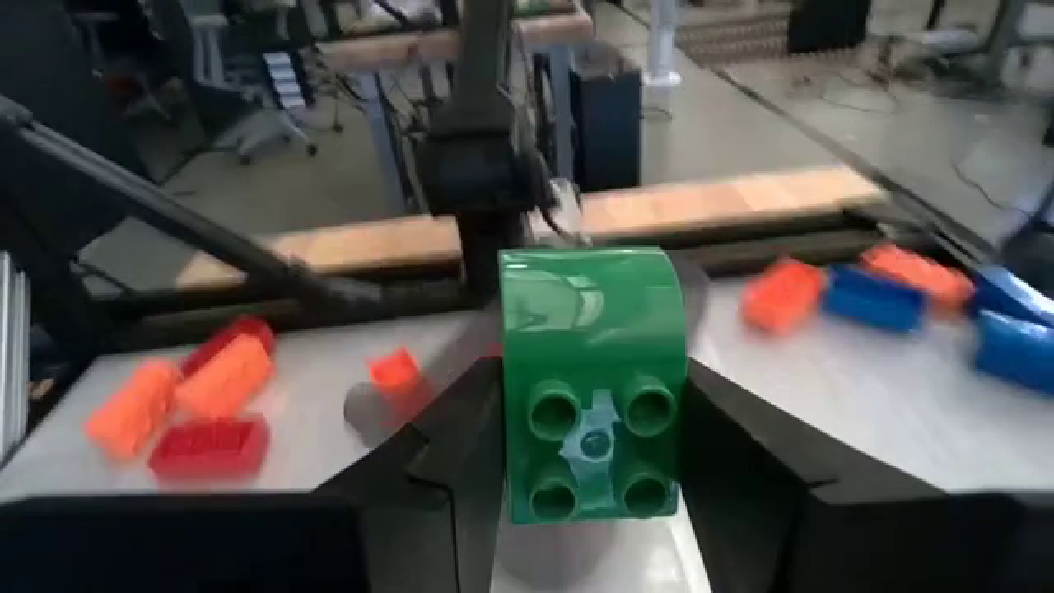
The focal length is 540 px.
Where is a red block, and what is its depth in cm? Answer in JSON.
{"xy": [209, 450], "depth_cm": 33.1}
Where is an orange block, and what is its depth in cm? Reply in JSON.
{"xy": [129, 417], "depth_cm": 35.5}
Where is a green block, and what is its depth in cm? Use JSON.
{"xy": [595, 356], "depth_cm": 8.8}
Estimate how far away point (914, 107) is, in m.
2.818
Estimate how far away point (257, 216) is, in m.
2.458
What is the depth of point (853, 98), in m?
3.019
